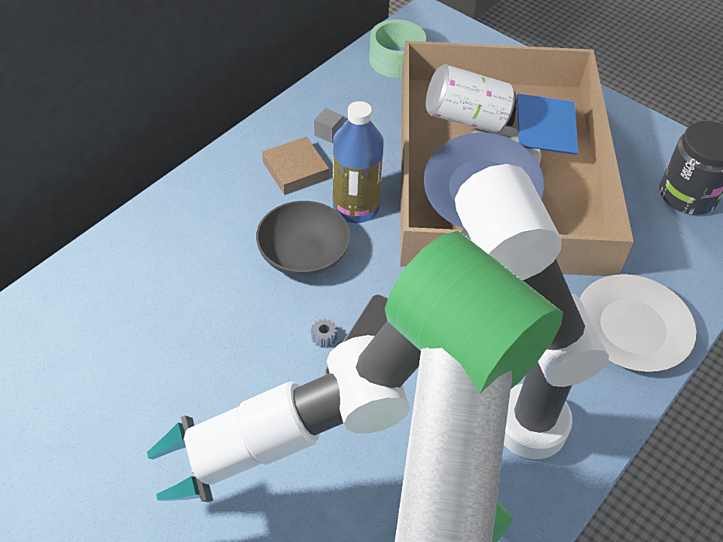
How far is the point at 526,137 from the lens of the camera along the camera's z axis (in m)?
1.267

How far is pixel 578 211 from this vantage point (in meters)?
1.258

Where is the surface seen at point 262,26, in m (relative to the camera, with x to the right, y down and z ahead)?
(-0.161, -0.397, 1.409)

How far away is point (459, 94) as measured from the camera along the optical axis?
3.971ft

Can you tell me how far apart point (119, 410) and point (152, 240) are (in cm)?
26.7

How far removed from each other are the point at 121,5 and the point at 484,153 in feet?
1.755

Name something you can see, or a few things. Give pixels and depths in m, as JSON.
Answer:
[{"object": "bottle", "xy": [357, 165], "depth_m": 1.146}, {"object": "tile", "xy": [547, 124], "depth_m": 1.283}]

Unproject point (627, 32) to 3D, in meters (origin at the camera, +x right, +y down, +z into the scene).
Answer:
(0.830, -0.743, 2.704)

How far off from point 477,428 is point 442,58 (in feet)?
3.349

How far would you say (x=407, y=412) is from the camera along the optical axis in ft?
2.765

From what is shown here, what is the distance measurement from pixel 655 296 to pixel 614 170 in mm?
187

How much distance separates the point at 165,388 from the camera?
106.0 cm

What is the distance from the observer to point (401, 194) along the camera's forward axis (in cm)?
123.6

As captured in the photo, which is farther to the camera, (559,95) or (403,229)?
(559,95)

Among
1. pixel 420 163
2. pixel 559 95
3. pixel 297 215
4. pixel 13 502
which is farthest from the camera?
pixel 559 95

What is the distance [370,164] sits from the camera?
1149 millimetres

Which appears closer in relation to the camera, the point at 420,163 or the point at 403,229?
the point at 403,229

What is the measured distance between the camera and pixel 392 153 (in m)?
1.325
